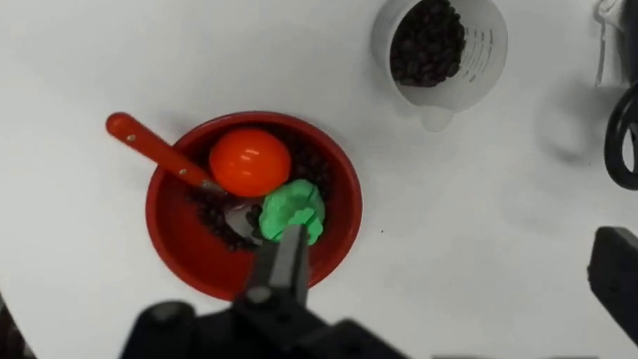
Depth to the spot at pixel <347, 331>, please. Answer: 9.5 cm.
I want to know how far the red-handled utensil at <155, 145> is from the camera. Answer: 34.9 cm.
How far is the spot at pixel <62, 186> from me, looking through this camera? Answer: 44.0 cm.
